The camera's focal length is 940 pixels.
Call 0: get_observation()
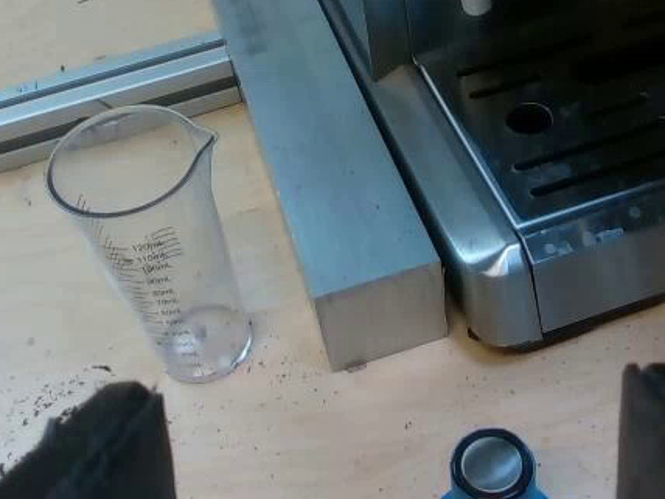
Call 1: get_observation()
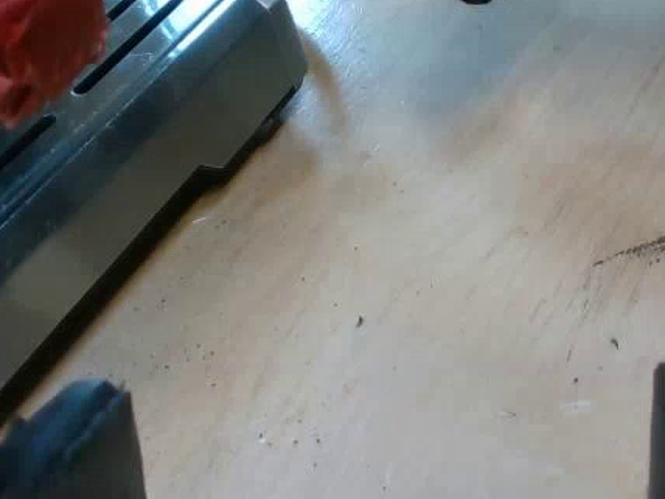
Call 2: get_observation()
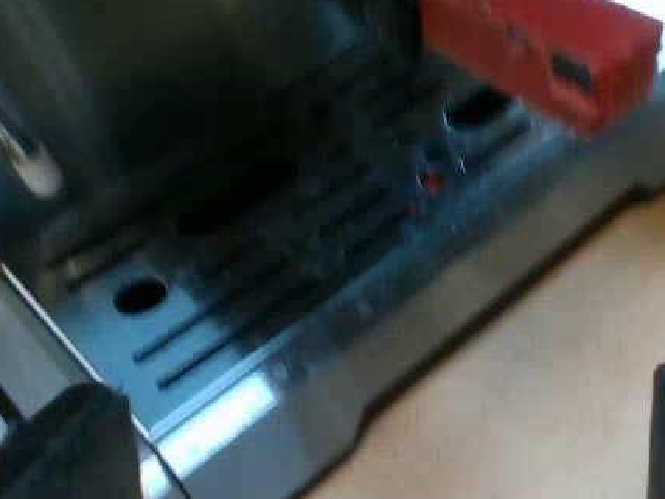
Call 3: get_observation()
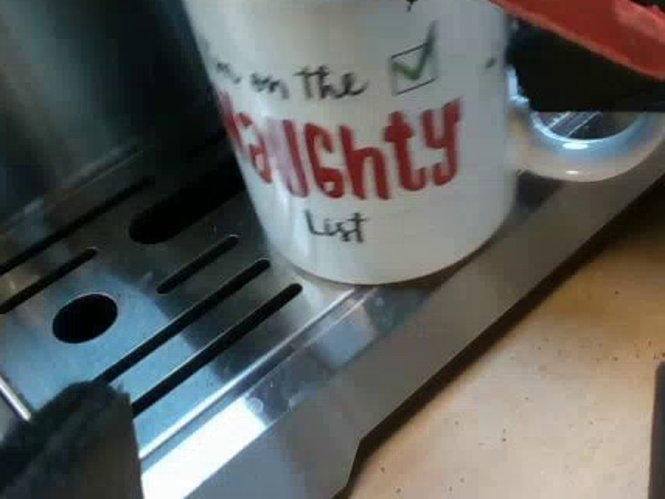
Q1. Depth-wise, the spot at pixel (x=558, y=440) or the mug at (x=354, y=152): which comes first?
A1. The mug at (x=354, y=152).

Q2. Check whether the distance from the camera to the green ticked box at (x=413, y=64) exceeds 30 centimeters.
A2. Nope.

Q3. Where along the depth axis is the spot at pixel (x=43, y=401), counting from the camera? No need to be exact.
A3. 26 centimeters.

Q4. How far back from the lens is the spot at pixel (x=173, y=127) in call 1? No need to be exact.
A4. 32 centimeters.

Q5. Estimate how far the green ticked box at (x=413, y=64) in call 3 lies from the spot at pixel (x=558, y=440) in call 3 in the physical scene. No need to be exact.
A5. 13 centimeters.

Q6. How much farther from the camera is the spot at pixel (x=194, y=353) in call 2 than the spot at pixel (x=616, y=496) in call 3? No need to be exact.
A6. 4 centimeters.

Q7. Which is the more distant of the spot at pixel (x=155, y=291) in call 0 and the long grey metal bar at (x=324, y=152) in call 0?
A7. The long grey metal bar at (x=324, y=152) in call 0.

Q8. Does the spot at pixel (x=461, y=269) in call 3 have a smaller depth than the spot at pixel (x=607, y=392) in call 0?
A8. Yep.

